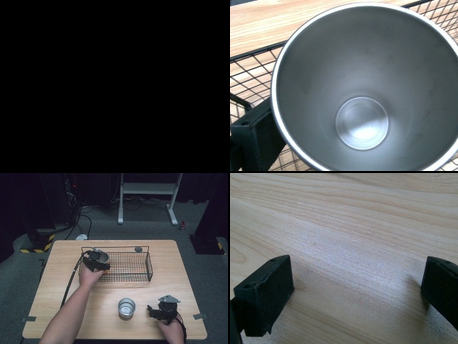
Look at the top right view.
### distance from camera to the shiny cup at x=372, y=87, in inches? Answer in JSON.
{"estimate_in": 5.6}

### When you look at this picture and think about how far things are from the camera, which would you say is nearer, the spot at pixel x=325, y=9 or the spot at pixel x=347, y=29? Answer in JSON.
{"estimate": "spot at pixel x=347, y=29"}

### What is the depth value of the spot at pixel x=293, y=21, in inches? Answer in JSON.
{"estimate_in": 9.4}

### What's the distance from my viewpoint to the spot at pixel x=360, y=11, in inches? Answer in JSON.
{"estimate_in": 3.3}

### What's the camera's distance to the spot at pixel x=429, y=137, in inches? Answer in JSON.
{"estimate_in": 2.6}

